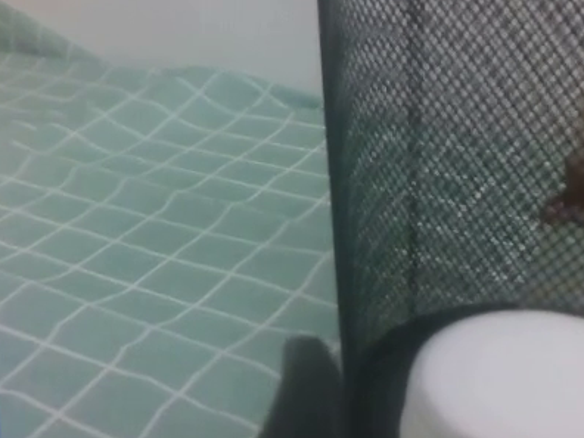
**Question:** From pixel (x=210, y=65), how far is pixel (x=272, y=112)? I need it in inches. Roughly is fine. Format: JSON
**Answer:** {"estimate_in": 3}

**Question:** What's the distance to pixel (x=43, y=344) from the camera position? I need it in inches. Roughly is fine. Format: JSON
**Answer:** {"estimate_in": 19}

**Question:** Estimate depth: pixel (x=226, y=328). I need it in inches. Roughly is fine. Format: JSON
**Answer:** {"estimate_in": 20}

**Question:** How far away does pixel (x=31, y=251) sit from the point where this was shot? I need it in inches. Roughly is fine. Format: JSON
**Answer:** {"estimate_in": 23}

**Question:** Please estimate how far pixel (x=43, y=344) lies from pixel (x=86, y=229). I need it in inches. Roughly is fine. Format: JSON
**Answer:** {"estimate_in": 5}

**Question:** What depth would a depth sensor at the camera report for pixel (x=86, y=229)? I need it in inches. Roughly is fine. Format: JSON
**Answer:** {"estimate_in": 24}

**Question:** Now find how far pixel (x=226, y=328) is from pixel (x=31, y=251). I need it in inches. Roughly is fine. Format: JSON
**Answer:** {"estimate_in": 6}

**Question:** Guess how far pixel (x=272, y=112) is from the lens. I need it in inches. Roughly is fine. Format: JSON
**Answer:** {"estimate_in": 31}

